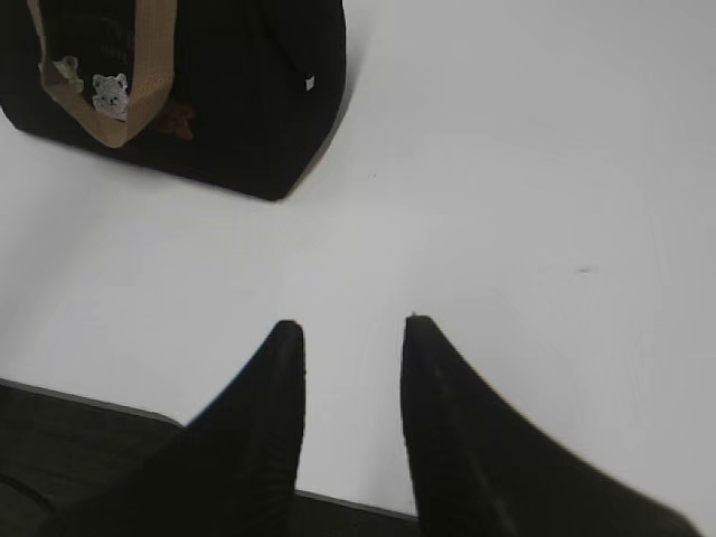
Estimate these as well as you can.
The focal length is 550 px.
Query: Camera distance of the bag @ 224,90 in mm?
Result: roughly 355 millimeters
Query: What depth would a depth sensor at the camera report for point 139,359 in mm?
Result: roughly 361 millimeters
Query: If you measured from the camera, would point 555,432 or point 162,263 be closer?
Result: point 555,432
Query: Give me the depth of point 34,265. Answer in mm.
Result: roughly 405 millimeters
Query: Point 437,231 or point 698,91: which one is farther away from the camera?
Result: point 698,91
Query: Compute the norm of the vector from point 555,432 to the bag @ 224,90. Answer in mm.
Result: roughly 292 millimeters
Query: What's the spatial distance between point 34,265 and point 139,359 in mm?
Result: roughly 120 millimeters
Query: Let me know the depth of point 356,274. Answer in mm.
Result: roughly 389 millimeters
